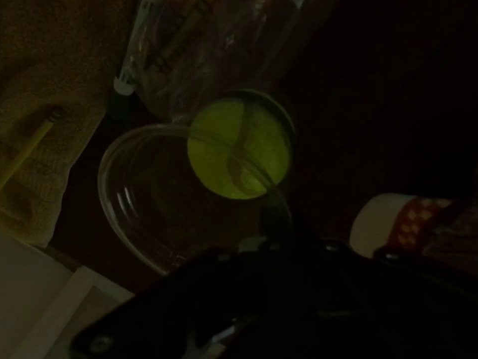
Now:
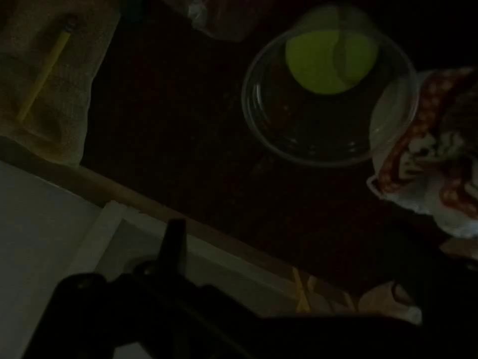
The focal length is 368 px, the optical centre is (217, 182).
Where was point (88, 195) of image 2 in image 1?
[60, 257]
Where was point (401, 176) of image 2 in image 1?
hidden
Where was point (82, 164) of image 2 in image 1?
[50, 244]
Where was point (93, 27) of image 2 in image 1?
[77, 119]
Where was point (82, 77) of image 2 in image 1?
[60, 162]
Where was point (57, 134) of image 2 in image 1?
[28, 214]
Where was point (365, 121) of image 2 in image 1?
[345, 231]
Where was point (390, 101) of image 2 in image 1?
[370, 218]
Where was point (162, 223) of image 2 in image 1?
[136, 293]
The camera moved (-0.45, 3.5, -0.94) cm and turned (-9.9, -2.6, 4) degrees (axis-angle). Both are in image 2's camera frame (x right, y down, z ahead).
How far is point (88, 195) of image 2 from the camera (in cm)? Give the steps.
In image 1: (60, 257)
Lens distortion: small
Corrected for the turn = (60, 257) rotated by (9.9, 2.6, -4) degrees = (86, 201)
Shift in y = 201 - 195 = 6 px, too small to triangulate
Estimated depth ~ 185.2 cm
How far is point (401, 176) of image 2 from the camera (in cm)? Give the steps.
In image 1: hidden, so can't triangulate
Estimated depth ~ 30.1 cm
